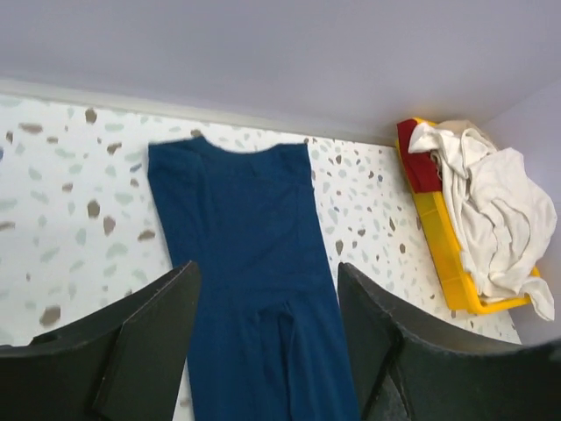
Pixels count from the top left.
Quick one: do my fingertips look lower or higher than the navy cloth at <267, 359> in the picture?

Higher.

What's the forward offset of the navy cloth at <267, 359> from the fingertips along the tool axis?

Roughly 5.4 centimeters.

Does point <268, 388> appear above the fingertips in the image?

No.

